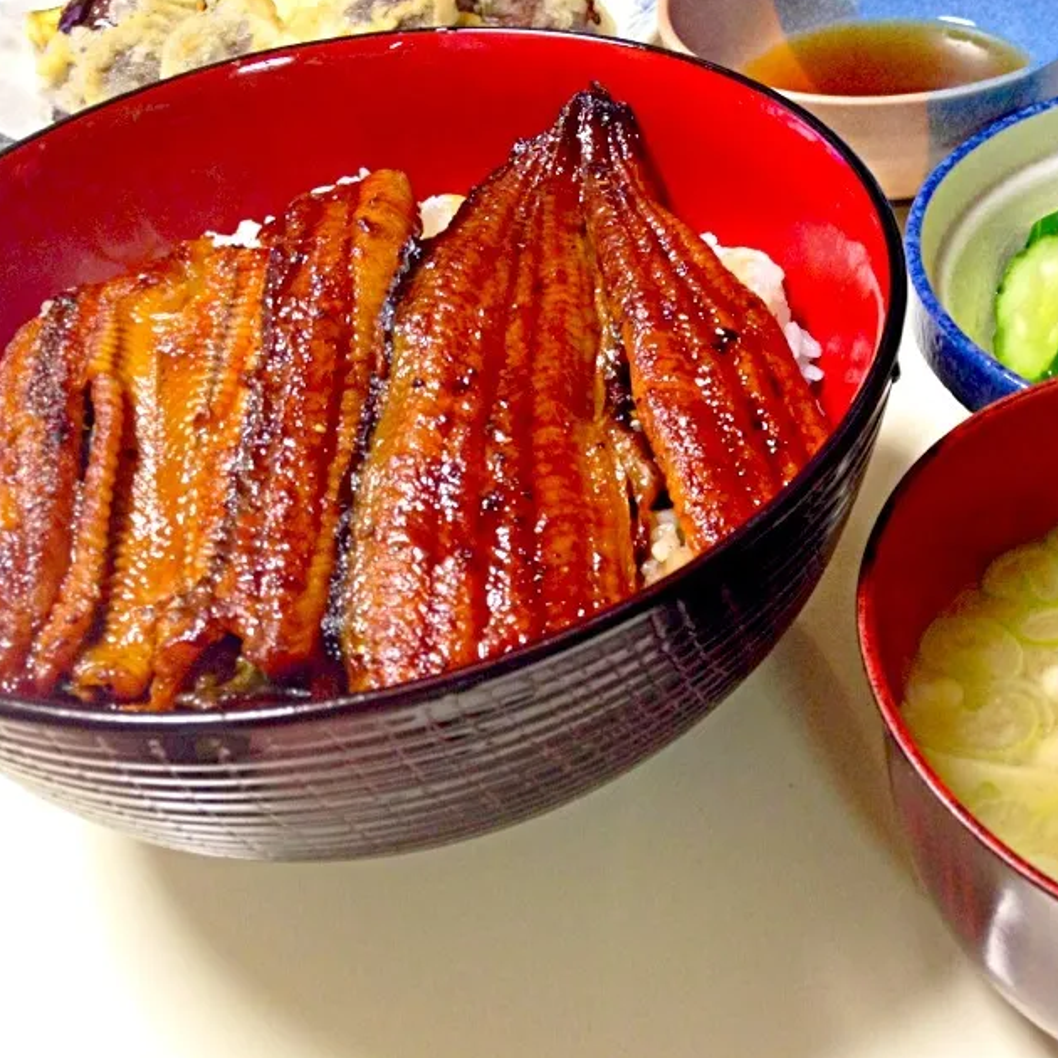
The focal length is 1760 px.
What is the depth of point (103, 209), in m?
0.338
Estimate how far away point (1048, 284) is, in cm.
36.1
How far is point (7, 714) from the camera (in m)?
0.230
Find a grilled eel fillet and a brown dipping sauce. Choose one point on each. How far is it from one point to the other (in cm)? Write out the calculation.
Grilled eel fillet: at (491, 440), depth ≈ 28.7 cm
Brown dipping sauce: at (884, 59), depth ≈ 45.8 cm
Difference across the image ≈ 12.8 cm
Depth difference = 45.8 - 28.7 = 17.1 cm
Distance = √(difference across the image² + depth difference²) = √(12.8² + 17.1²) = 21.4 cm
